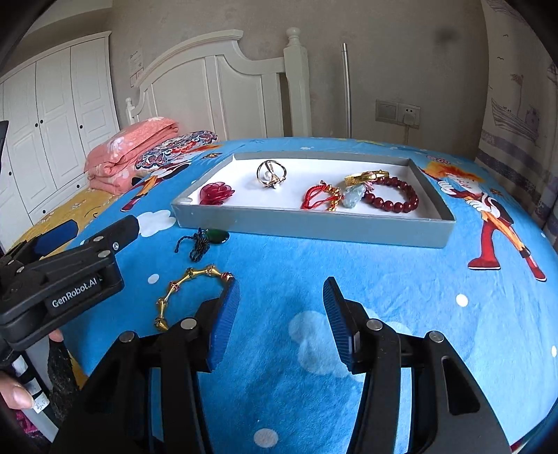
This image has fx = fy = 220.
**Question:** Estimate the camera's range to the spot at pixel column 312, row 102. Give it in cm.
**Answer:** about 76.4 cm

**Question:** Depth comparison between the spot at pixel column 107, row 217 and the spot at pixel column 387, row 74: which is farther?
**Answer:** the spot at pixel column 387, row 74

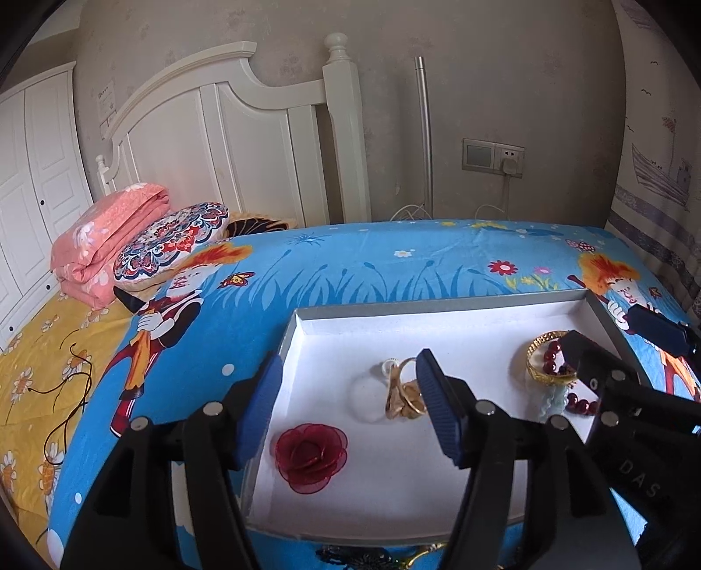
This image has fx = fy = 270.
**Question:** Estimate the camera's range to the spot at pixel column 338, row 447. Give it in cm.
**Answer:** about 13.8 cm

**Question:** Depth comparison between the spot at pixel column 224, row 289 and the spot at pixel column 347, row 386: which is farther?
**Answer:** the spot at pixel column 224, row 289

